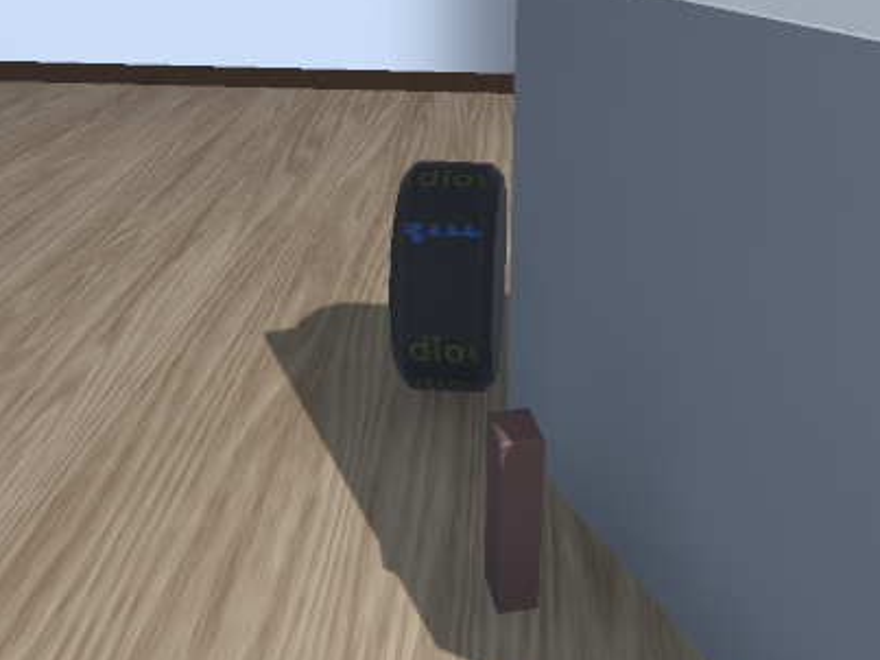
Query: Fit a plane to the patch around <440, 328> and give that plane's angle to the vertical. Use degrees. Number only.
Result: 2
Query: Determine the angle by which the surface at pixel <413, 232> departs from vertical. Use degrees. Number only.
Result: 42
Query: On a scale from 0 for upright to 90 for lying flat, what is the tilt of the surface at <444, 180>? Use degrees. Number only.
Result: 75
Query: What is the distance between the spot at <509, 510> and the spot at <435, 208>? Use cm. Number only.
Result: 12.3
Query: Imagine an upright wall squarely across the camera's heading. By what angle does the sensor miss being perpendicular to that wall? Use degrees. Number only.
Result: 65
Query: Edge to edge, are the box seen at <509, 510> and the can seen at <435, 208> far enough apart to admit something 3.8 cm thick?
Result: yes
